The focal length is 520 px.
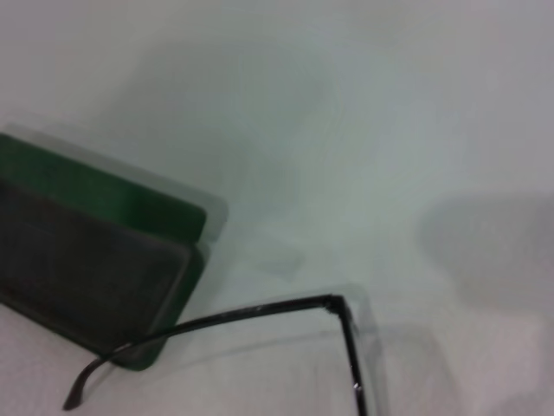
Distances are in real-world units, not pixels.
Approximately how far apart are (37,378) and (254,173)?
152 mm

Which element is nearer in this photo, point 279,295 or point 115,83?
point 279,295

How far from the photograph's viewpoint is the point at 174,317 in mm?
254

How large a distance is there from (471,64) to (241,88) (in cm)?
12.8

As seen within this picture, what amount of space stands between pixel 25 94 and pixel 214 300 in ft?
0.64

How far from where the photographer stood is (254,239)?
0.27 meters

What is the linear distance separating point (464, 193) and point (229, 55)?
161 millimetres

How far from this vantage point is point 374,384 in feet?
0.75

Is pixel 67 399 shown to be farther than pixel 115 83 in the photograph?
No

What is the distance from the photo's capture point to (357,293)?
0.808 feet

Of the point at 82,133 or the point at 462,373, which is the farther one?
the point at 82,133

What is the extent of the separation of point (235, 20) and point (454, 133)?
0.15m

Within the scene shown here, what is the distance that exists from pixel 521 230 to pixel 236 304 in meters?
0.14

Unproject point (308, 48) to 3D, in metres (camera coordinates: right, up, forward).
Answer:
(0.015, 0.095, 0.310)

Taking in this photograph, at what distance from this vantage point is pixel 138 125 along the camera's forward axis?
1.029 ft

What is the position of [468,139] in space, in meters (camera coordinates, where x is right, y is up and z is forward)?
(0.094, 0.035, 0.267)

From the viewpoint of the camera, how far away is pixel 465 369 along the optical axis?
0.734 feet

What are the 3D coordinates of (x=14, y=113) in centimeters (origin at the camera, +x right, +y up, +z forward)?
(-17.0, 6.0, 33.5)

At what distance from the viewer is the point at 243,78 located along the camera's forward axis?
312 mm

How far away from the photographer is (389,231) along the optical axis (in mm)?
256

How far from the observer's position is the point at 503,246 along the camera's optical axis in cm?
24.2
